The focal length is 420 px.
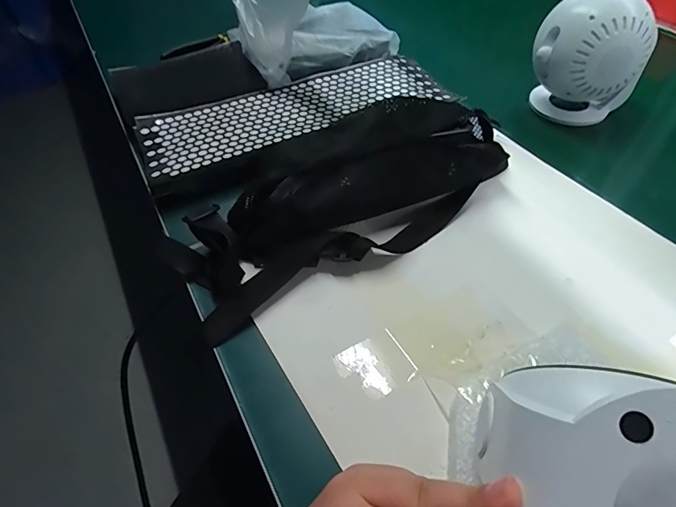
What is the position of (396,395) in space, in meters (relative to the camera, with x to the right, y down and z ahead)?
(0.042, 0.102, 0.299)

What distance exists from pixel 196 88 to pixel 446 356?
0.507m

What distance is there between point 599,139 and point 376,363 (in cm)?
77.2

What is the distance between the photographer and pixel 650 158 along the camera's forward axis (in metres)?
0.799

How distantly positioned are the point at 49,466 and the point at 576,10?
151.4 centimetres

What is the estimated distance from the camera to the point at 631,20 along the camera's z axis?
41.8cm

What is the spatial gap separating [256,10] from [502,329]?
1.476ft

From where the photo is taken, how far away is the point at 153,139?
0.482 m

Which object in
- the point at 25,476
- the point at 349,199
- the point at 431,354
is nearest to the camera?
the point at 431,354

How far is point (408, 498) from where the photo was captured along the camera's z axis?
18.0cm

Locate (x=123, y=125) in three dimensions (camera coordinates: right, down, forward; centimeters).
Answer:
(-26.3, -15.7, 51.3)

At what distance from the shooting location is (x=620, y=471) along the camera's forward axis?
14.9cm

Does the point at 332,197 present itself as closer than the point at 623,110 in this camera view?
Yes

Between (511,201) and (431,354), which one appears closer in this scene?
(431,354)

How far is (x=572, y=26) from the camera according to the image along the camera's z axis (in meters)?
0.436

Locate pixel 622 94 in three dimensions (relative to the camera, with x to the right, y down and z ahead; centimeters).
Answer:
(33.7, -18.8, 49.4)

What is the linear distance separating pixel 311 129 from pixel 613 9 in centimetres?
32.9

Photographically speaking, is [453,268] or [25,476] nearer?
[453,268]

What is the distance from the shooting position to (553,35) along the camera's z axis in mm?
452

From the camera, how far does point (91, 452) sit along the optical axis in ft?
3.933

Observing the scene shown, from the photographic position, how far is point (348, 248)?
371 millimetres

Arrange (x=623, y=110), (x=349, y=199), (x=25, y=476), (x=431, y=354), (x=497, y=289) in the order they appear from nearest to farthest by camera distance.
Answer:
(x=431, y=354)
(x=497, y=289)
(x=349, y=199)
(x=623, y=110)
(x=25, y=476)

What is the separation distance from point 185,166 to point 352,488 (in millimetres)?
364
